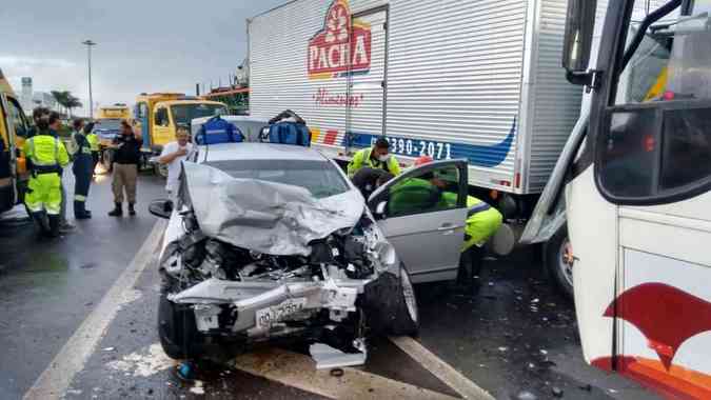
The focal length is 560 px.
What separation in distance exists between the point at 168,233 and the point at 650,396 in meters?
3.62

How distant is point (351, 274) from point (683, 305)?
6.85 feet

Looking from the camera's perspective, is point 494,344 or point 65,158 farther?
point 65,158

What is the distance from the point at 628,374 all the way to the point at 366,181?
392 cm

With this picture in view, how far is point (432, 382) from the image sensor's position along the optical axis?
3961 millimetres

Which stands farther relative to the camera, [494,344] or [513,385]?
[494,344]

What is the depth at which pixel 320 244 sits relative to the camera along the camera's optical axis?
13.1ft

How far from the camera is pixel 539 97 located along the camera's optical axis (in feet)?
20.4

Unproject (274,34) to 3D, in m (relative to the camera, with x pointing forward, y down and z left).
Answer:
(12.39, -3.68, 1.80)

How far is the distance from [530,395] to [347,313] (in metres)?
1.38

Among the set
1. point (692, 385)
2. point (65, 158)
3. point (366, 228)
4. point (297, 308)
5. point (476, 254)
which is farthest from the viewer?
point (65, 158)

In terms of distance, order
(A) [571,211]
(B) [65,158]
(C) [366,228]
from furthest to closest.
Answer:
(B) [65,158]
(C) [366,228]
(A) [571,211]

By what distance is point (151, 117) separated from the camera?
17.2 meters

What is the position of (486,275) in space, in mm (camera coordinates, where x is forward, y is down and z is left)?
(6617, 891, -1546)

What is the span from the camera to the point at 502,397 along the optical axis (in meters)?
3.79

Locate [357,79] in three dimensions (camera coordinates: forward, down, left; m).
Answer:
(9.14, -1.97, -0.03)

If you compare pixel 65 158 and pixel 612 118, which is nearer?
pixel 612 118

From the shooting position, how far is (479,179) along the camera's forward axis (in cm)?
684

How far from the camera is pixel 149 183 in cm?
1494

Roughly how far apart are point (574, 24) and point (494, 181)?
13.2 feet

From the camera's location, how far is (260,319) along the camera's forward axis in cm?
357

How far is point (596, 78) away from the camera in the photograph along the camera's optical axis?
2955mm

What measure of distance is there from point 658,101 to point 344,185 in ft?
10.1
